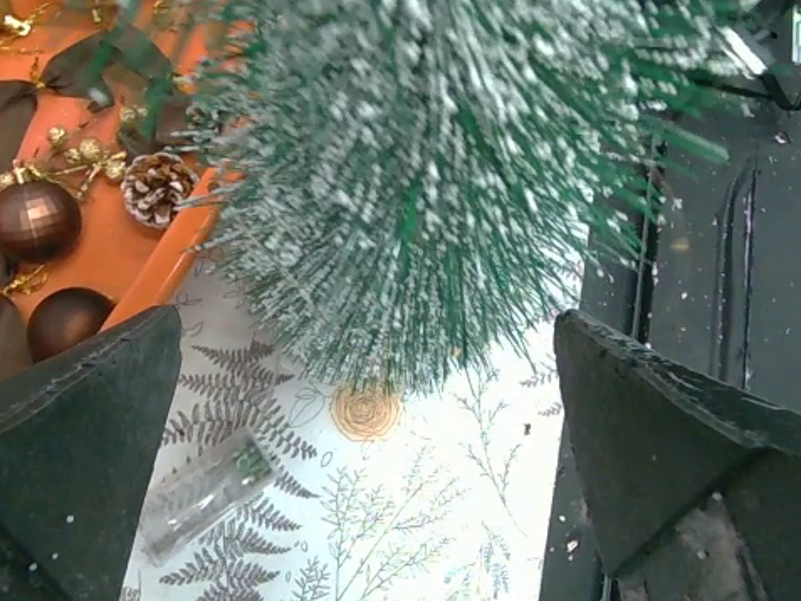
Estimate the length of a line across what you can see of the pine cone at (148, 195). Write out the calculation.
Physical size ~ 4.2 cm
Edge pixels: (134, 217), (176, 156)
Size in pixels = sqrt((176 - 134)**2 + (217 - 156)**2) = 74 px
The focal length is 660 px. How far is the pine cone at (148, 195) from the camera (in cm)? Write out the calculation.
Distance = focal length * physical size / size in pixels = 660 * 4.2 / 74 = 37.5 cm
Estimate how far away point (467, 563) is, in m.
0.352
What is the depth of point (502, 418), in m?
0.377
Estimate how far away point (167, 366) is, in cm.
14.1
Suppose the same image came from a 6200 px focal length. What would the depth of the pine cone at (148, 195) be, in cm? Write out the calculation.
Distance = focal length * physical size / size in pixels = 6200 * 4.2 / 74 = 351.9 cm
